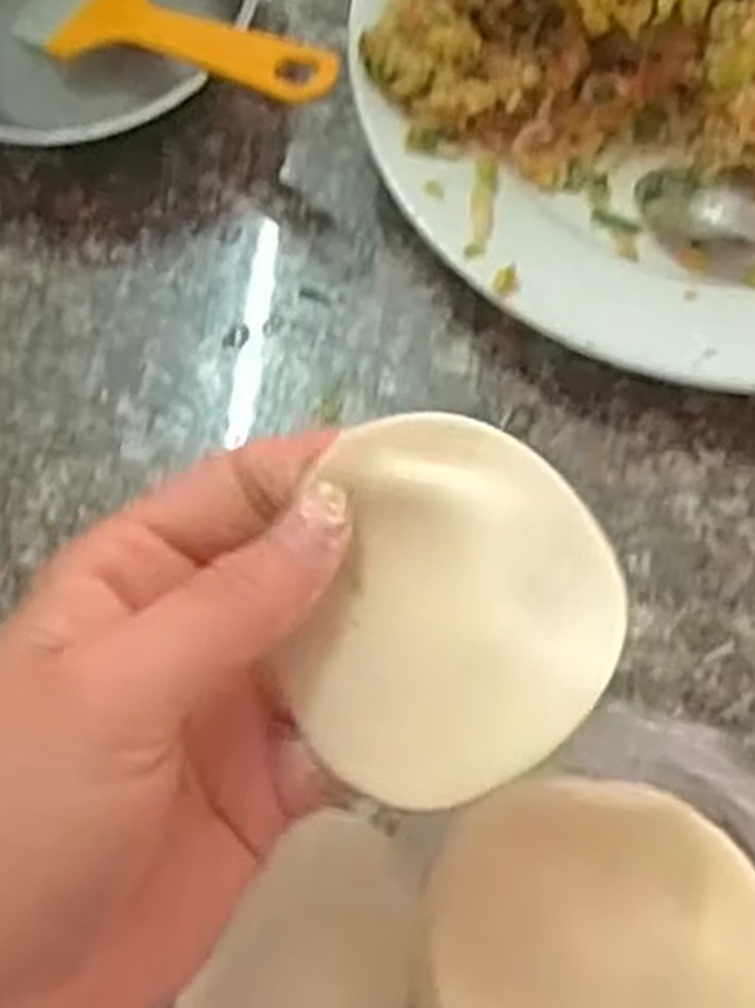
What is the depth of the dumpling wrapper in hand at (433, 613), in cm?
24.0
